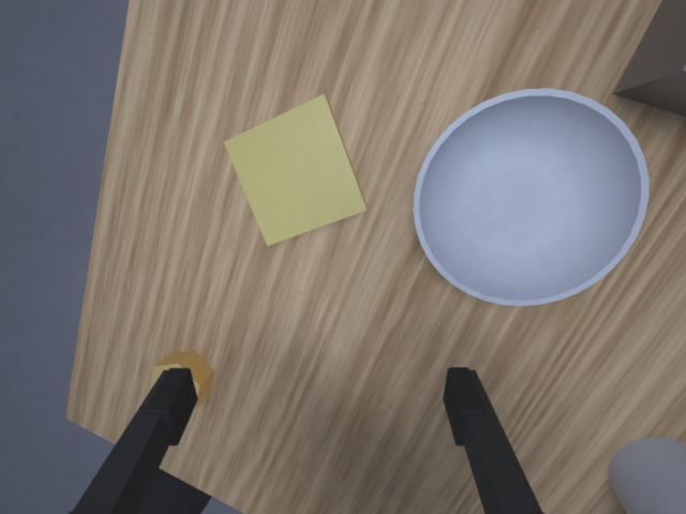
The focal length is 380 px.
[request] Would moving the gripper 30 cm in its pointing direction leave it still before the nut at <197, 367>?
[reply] nope
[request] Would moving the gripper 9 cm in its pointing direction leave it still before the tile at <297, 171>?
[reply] yep
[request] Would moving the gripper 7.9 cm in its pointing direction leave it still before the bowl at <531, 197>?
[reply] yep
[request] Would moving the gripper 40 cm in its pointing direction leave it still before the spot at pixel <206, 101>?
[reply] nope
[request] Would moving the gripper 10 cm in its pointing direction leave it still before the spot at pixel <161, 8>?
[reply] yep
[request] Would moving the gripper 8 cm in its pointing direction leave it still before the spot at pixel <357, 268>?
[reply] yep
